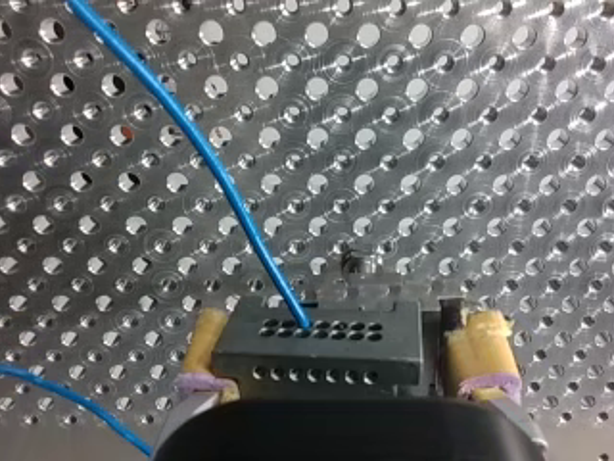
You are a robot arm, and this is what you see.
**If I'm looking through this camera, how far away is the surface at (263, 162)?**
approximately 24.8 centimeters

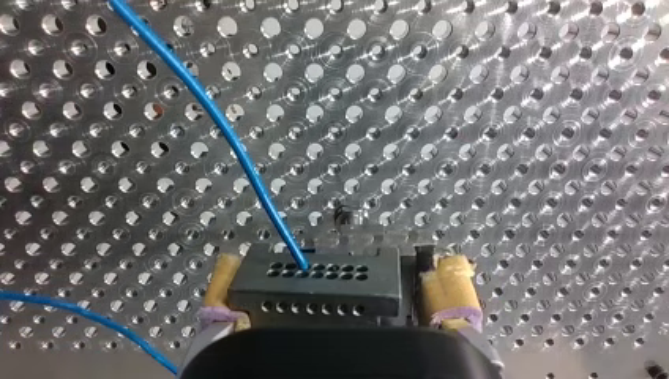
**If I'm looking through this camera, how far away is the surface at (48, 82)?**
approximately 23.0 centimeters

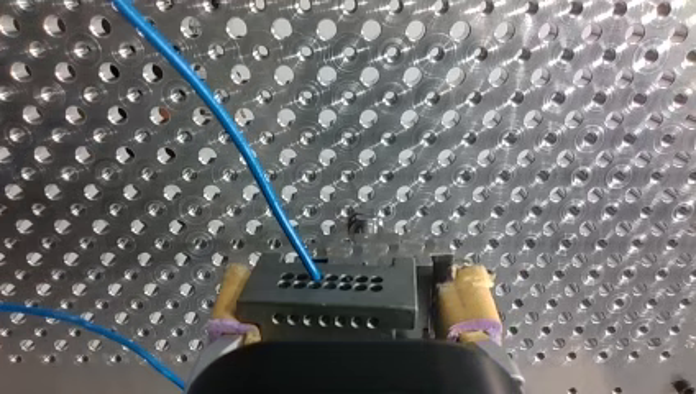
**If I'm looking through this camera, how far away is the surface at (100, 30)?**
approximately 22.1 centimeters

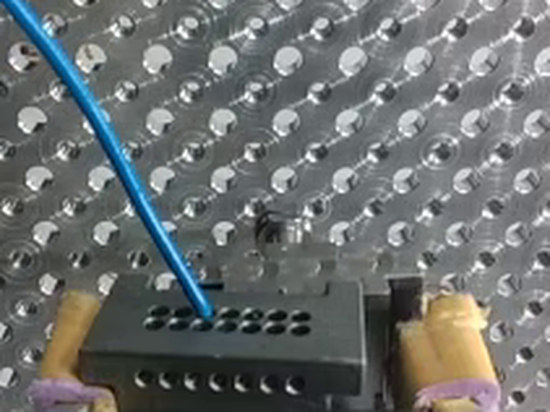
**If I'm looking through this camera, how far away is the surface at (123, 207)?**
approximately 26.2 centimeters

